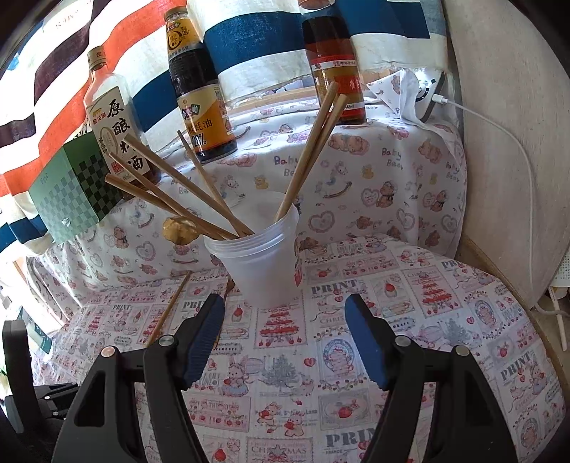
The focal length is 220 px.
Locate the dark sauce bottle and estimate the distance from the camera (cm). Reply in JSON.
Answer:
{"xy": [200, 99], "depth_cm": 21.1}

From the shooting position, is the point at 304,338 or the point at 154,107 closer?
the point at 304,338

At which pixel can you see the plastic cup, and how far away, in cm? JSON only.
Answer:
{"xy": [259, 263], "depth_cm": 19.4}

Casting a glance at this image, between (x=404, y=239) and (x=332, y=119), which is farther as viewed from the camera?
(x=404, y=239)

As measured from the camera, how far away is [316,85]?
0.764ft

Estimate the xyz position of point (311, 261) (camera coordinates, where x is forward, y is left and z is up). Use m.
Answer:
(0.288, -0.035, -0.028)

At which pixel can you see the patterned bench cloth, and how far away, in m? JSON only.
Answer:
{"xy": [445, 320], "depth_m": 0.166}

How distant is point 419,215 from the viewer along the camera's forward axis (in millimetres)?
285

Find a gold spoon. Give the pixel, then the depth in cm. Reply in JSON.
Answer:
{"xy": [179, 229], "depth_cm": 15.3}

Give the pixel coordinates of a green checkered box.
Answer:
(74, 192)

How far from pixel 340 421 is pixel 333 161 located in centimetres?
26.1

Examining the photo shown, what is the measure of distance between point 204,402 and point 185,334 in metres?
0.14

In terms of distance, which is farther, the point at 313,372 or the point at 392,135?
the point at 392,135

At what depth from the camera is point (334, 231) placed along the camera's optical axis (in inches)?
11.72

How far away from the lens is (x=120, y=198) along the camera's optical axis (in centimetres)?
27.6

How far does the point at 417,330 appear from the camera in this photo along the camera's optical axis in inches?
6.66

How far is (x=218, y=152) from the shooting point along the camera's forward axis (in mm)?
259

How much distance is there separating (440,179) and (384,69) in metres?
0.17

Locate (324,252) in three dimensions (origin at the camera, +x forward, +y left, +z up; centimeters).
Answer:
(29.6, -5.3, -1.7)

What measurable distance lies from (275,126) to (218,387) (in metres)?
0.35

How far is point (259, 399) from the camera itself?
0.15m

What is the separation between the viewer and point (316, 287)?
9.87 inches

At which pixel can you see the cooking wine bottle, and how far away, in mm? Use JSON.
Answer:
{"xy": [118, 128], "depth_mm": 197}
